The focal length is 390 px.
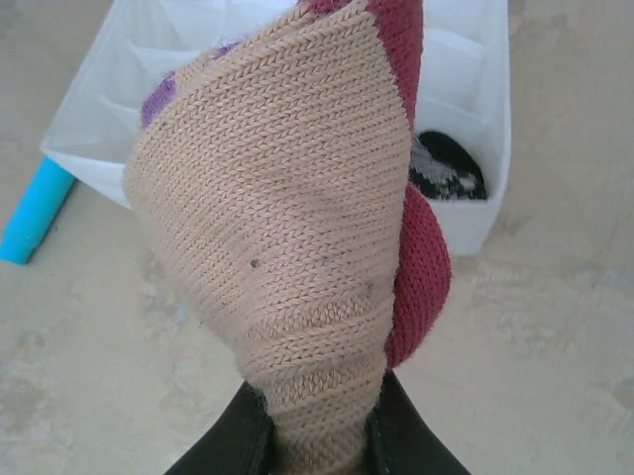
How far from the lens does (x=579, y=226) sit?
298 millimetres

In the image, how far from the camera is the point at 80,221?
0.40 metres

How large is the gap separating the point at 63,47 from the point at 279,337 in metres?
0.62

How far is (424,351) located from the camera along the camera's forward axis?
0.29 m

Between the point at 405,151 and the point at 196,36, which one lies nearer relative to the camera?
the point at 405,151

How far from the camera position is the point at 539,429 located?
0.841 feet

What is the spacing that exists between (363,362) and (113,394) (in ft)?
1.09

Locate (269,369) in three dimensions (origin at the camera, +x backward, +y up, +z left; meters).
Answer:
(-0.062, -0.021, 0.007)

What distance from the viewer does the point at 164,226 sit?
70 mm

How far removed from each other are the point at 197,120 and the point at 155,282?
0.32m

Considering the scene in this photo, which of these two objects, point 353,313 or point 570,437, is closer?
point 353,313

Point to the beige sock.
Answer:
(286, 247)

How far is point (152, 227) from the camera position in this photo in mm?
72

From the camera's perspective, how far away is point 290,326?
0.06m

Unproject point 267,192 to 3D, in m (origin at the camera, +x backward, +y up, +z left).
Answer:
(-0.062, 0.007, 0.007)

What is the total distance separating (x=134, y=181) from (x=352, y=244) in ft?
0.14

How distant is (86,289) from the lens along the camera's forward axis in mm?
367

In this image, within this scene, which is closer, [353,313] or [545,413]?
[353,313]
